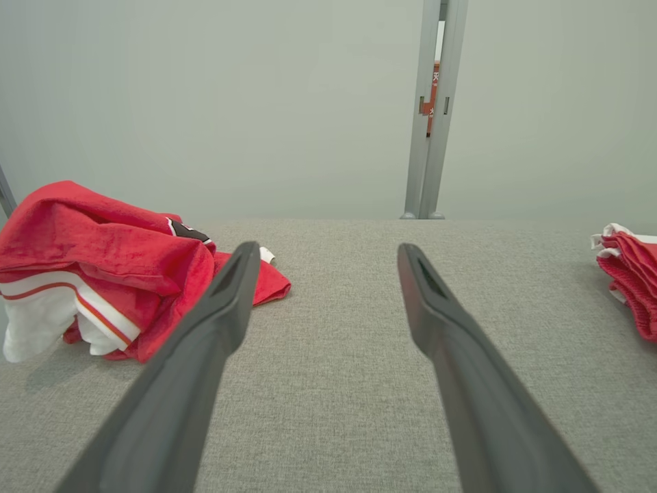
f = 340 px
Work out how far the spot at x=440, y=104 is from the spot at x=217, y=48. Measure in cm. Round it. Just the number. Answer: 46
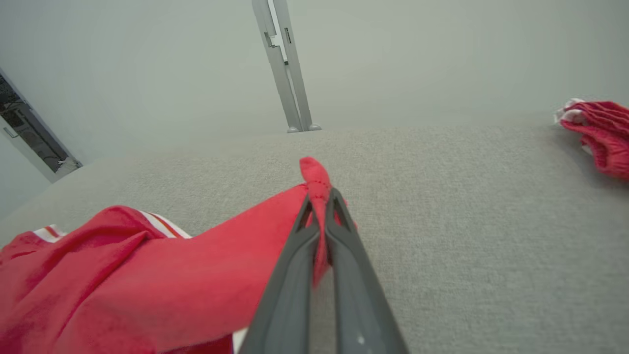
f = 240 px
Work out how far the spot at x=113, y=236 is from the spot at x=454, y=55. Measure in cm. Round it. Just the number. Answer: 71
